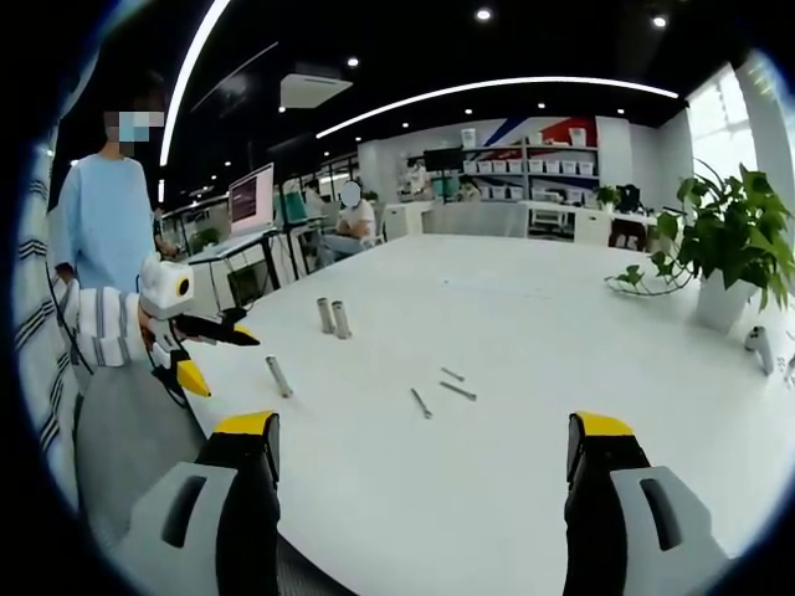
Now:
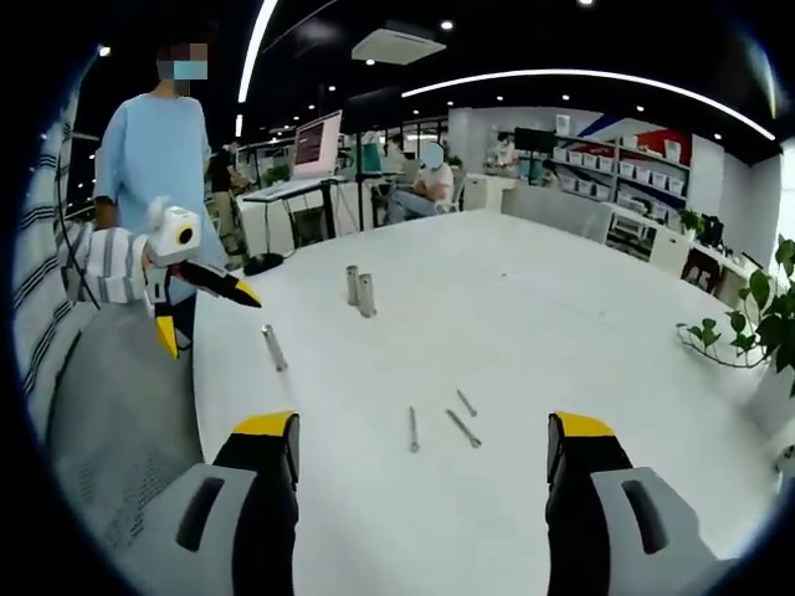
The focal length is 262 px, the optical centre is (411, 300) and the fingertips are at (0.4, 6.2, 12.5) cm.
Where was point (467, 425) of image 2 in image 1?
[460, 387]
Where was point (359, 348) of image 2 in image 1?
[349, 362]
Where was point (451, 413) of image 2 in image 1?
[444, 383]
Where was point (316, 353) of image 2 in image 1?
[314, 374]
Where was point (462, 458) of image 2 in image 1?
[467, 415]
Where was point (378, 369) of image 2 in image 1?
[372, 372]
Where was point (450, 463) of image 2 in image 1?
[459, 417]
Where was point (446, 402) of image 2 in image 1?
[437, 377]
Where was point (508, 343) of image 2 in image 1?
[468, 328]
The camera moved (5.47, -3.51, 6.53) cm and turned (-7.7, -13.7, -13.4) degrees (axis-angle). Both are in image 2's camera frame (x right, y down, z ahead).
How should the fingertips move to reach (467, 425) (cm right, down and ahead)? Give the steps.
Same point in image 1: (460, 387)
Lens distortion: too large to triangulate
Depth by eye ≈ 23.3 cm
Right of the camera ≈ 5.5 cm
Down from the camera ≈ 12.3 cm
From the fingertips = (right, down, depth) − fingertips = (5.5, 12.3, 23.3) − (0.4, 6.2, 12.5) = (5.1, 6.1, 10.8) cm
Between the fingers? no
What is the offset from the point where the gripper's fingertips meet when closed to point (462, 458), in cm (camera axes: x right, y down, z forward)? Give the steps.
Same point in image 1: (467, 415)
Lens distortion: too large to triangulate
Depth by eye ≈ 20.0 cm
Right of the camera ≈ 4.6 cm
Down from the camera ≈ 14.1 cm
From the fingertips = (right, down, depth) − fingertips = (4.6, 14.1, 20.0) − (0.4, 6.2, 12.5) = (4.2, 7.9, 7.5) cm
Between the fingers? no
